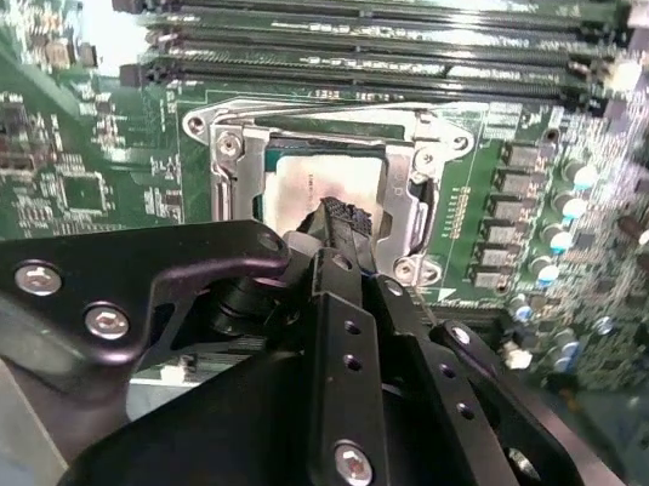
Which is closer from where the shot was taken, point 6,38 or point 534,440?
point 534,440

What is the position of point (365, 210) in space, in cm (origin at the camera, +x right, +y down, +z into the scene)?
(1.5, -1.2, 17.7)

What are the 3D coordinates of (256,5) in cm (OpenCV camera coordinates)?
(-2.1, -7.4, 14.9)

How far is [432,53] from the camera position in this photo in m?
0.159

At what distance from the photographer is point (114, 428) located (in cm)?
6.5

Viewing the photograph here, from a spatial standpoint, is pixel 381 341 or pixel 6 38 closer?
pixel 381 341

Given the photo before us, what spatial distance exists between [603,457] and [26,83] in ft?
0.879

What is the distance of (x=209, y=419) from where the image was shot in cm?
6.6

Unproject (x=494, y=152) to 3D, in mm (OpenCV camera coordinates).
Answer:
(61, -33, 177)

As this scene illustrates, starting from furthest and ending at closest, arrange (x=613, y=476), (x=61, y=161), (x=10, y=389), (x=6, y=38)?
(x=61, y=161), (x=6, y=38), (x=613, y=476), (x=10, y=389)

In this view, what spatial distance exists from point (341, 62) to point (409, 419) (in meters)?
0.117

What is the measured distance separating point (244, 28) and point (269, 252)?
0.083 metres

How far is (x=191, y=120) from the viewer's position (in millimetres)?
169

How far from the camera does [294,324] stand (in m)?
0.104

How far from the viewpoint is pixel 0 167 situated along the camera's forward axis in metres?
0.162

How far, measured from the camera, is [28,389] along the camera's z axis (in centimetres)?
6.2

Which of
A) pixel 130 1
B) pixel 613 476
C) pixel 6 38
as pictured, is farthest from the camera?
pixel 6 38

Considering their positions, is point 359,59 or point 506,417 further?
point 359,59

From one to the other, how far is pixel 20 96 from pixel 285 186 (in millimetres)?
98

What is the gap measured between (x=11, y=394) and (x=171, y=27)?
0.125m

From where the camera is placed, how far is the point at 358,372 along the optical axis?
80 mm

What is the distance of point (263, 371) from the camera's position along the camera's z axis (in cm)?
8.0
